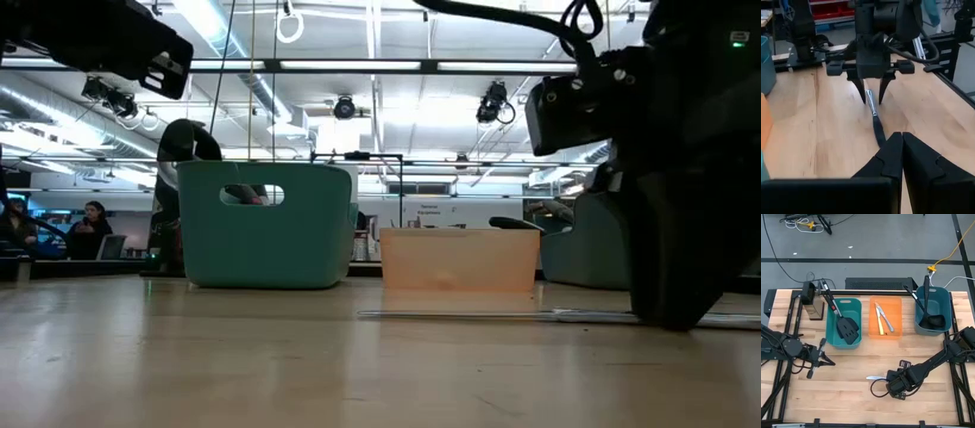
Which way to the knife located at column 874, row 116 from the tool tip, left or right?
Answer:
left
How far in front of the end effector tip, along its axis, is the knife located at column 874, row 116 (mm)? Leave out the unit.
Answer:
294
